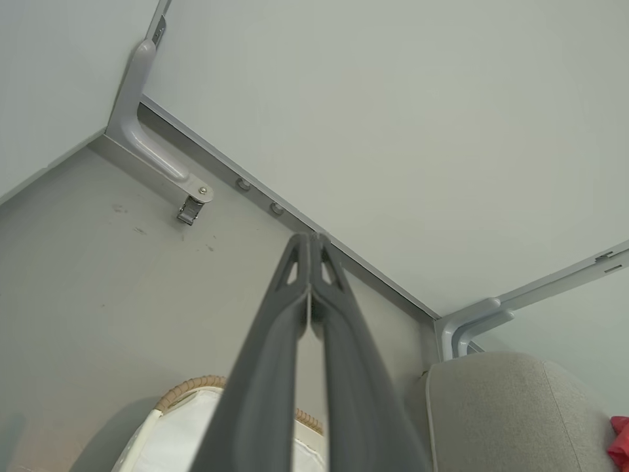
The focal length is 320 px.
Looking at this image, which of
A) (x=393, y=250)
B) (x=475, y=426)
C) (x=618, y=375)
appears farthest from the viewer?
(x=618, y=375)

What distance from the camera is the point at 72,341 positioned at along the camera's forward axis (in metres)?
0.408

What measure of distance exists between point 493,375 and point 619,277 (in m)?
0.437

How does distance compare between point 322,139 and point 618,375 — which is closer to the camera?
point 322,139

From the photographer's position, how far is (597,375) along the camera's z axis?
100.5 centimetres

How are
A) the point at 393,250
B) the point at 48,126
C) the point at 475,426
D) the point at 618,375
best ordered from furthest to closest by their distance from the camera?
the point at 618,375 → the point at 393,250 → the point at 475,426 → the point at 48,126

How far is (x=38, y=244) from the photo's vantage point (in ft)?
1.423

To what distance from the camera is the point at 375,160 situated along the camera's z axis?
0.628 metres

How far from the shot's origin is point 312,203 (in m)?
0.721

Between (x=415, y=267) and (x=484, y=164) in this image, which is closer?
(x=484, y=164)

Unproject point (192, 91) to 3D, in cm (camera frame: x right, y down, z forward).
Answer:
(-22.7, -27.2, 58.0)

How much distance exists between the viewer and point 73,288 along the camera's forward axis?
17.23 inches

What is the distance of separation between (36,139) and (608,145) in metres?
0.855

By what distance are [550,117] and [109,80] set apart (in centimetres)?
67.9

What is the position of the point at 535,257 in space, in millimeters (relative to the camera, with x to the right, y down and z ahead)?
(499, 48, 735)

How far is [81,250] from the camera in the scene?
469 mm

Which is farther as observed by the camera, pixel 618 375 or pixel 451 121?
pixel 618 375

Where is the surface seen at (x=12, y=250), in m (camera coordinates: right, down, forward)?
(-0.414, 0.020, 0.409)

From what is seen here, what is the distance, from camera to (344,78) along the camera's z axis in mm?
531

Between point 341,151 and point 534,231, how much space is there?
444mm

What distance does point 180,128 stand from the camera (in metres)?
0.639

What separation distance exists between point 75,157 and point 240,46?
345 millimetres

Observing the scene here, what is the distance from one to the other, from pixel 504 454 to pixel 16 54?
0.773 metres
